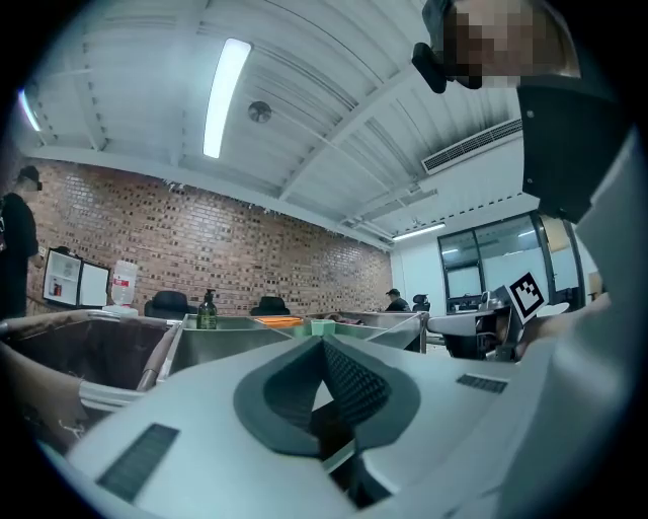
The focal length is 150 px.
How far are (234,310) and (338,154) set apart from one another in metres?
3.193

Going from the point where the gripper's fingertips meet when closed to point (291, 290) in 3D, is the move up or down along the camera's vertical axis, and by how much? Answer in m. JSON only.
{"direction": "down", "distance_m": 0.664}

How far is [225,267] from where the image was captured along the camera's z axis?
228.6 centimetres

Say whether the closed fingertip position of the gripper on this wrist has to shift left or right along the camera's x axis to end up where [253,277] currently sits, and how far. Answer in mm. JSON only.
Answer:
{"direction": "left", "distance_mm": 1330}

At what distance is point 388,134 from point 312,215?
7.897 feet

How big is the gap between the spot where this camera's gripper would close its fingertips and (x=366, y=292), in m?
4.760

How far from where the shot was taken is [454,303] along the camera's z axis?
4.084 meters

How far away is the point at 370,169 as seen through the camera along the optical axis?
262.4 centimetres

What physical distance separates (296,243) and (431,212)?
3.992 metres

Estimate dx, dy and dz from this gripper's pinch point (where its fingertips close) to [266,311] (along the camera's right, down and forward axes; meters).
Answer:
(-1.003, 0.885, 2.223)

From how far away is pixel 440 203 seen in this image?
344.9 cm

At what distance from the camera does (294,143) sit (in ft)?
7.042

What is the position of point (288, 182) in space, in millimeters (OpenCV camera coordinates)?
(-803, -1497, 2921)

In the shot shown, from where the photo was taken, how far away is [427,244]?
4828mm

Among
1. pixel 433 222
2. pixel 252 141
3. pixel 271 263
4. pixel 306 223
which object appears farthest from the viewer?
pixel 433 222

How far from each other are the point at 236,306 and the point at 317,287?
1.761 m

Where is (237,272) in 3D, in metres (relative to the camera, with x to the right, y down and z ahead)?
(-1.550, 0.295, 2.403)

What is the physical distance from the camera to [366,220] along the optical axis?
13.182 ft

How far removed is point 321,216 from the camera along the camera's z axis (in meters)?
3.889

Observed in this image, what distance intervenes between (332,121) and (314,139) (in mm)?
425

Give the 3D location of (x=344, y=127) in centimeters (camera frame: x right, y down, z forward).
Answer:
(23.5, -168.8, 164.7)

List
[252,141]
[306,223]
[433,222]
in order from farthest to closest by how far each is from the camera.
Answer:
[433,222] → [306,223] → [252,141]

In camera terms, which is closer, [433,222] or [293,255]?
[293,255]

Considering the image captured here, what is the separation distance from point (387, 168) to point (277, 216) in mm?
2422

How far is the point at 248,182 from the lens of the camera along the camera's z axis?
281.8 centimetres

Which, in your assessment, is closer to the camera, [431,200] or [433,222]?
[431,200]

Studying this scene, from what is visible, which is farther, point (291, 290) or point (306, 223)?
point (306, 223)
